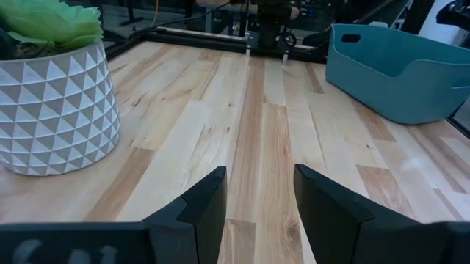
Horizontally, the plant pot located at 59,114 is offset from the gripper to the left.
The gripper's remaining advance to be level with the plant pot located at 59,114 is 4.8 in.
